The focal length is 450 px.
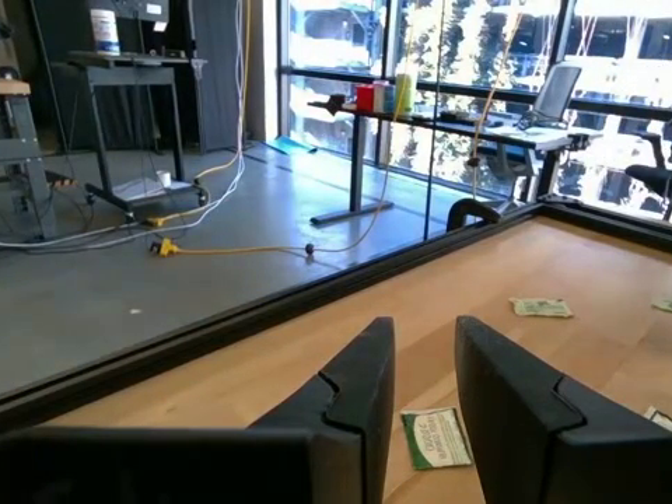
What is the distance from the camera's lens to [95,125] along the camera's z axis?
285.6cm

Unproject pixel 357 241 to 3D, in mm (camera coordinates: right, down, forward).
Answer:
(139, -65, 2806)

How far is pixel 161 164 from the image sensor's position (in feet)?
12.678

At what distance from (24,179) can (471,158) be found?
8.015ft

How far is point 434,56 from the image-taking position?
3595 mm

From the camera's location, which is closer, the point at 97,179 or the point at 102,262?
the point at 102,262

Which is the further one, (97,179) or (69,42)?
(69,42)

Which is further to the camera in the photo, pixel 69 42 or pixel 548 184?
pixel 69 42

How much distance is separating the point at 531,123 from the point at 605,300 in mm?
2031

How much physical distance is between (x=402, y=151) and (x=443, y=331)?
3.714 m

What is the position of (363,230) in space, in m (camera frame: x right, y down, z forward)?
(0.186, -0.143, 2.994)

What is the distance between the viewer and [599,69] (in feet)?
9.000

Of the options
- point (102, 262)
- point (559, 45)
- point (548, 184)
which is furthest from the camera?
point (559, 45)

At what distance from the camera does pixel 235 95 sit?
4578mm

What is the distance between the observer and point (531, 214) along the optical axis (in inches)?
28.78

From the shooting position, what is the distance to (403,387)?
13.77 inches

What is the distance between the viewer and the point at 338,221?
3112 millimetres

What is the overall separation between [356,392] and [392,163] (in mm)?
4138

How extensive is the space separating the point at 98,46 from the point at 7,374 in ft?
5.874

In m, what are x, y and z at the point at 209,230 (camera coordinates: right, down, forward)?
(-0.781, -0.135, 2.888)

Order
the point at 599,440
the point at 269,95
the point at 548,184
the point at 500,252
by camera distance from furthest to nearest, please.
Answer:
the point at 269,95, the point at 548,184, the point at 500,252, the point at 599,440

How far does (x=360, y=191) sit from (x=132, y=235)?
1500mm

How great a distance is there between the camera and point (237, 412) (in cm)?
32.0
